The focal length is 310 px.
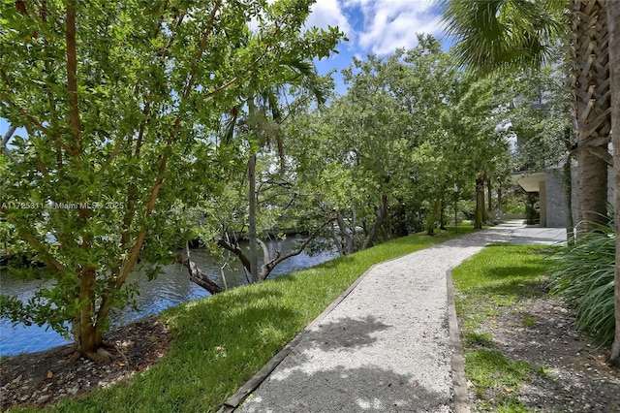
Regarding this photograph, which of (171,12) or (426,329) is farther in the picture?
(426,329)

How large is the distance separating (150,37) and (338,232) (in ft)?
49.3

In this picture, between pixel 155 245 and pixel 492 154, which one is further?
pixel 492 154

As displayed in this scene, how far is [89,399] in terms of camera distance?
9.59ft

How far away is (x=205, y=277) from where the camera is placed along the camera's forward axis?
977cm

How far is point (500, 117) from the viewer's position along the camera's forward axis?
45.8 ft

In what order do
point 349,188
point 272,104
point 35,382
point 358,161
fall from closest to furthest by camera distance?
point 35,382 → point 272,104 → point 349,188 → point 358,161

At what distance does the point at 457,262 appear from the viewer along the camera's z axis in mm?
9078

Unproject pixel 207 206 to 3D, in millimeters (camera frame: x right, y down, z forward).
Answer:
(-3060, -15, 9422)

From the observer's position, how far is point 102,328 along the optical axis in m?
3.68

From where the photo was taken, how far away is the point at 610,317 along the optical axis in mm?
3344

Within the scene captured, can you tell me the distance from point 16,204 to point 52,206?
28 cm

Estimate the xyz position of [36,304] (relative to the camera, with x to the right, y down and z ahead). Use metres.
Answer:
(-3.01, 1.08, 3.46)

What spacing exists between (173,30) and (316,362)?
4246 millimetres

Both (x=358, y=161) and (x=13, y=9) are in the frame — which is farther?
(x=358, y=161)

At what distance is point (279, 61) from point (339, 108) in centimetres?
1106

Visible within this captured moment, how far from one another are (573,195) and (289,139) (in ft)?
43.3

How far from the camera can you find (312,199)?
11.8 metres

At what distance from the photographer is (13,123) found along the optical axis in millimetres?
2947

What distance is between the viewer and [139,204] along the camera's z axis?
3.73 m

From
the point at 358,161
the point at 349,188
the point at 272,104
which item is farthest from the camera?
the point at 358,161

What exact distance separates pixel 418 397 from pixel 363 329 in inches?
64.5

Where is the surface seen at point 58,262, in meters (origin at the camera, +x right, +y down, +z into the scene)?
(-2.71, 0.60, 3.39)
